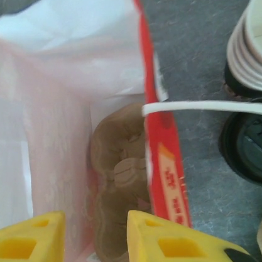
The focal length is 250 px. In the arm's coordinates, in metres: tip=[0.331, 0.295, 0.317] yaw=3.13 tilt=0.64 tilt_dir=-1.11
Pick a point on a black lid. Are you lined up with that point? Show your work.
Black lid: pixel (260, 147)
Spot straight below the gripper: (160, 172)
Gap right in the image ~ 0.104 m
Gap up in the image ~ 0.033 m
Image right, in the arm's axes = (cos(yaw), sin(yaw)) = (cos(3.13), sin(3.13)) = (-1.000, 0.012)
Image up, in the arm's axes = (-sin(yaw), cos(yaw)) = (-0.012, -1.000)
Move = gap right * image right + gap up * image up = 0.104 * (-1.000, 0.012) + 0.033 * (-0.012, -1.000) = (-0.104, -0.032) m
Goal = tip + move = (0.331, 0.295) + (-0.104, -0.032) = (0.227, 0.263) m
Distance to move = sqrt((-0.104)**2 + (-0.032)**2) = 0.109 m
Lined up (within 0.02 m)? 0.109 >= 0.02, so no
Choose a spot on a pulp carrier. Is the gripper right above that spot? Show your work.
Pulp carrier: pixel (118, 170)
Spot straight below the gripper: (160, 172)
Gap right in the image ~ -0.044 m
Gap up in the image ~ 0.007 m
Image right, in the arm's axes = (cos(yaw), sin(yaw)) = (cos(3.13), sin(3.13)) = (-1.000, 0.012)
Image up, in the arm's axes = (-sin(yaw), cos(yaw)) = (-0.012, -1.000)
Move = gap right * image right + gap up * image up = -0.044 * (-1.000, 0.012) + 0.007 * (-0.012, -1.000) = (0.044, -0.008) m
Goal = tip + move = (0.331, 0.295) + (0.044, -0.008) = (0.375, 0.287) m
Distance to move = sqrt(0.044**2 + (-0.008)**2) = 0.045 m
Lined up (within 0.02 m)? 0.045 >= 0.02, so no
